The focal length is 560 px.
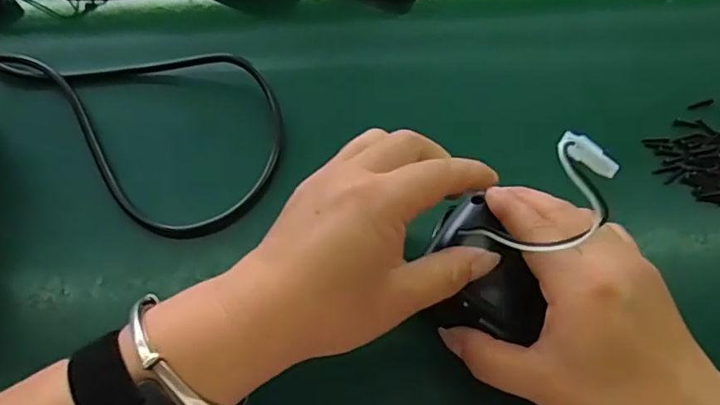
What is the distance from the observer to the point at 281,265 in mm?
223

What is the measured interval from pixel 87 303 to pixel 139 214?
5.6 centimetres

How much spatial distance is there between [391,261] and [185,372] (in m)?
0.089

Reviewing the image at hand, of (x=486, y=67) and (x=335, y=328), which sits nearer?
(x=335, y=328)

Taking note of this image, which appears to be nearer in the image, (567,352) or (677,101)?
(567,352)

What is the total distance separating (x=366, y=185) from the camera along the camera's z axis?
0.227 meters

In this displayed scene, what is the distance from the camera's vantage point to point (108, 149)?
35.5cm

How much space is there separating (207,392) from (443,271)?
4.22 inches

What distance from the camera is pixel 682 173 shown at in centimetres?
34.8

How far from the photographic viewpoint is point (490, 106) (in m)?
0.386

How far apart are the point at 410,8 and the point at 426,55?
0.047 meters

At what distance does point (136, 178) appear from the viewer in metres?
0.347

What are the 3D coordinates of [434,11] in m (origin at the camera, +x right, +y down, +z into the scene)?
(0.057, -0.145, 0.420)

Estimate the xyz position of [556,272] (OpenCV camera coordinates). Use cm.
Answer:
(8.6, 3.1, 24.3)

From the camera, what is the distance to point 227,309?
0.220m

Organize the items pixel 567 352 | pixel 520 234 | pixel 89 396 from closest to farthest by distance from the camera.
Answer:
pixel 89 396, pixel 567 352, pixel 520 234

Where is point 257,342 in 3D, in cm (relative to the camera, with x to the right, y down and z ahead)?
(-4.0, 5.5, 22.1)

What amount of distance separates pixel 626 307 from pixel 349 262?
115 millimetres

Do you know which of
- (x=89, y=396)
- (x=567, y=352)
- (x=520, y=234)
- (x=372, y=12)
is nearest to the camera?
(x=89, y=396)

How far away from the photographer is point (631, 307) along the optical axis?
227 mm

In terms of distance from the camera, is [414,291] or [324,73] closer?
[414,291]

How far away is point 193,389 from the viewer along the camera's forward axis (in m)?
0.216

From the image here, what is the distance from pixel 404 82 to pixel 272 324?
0.735ft
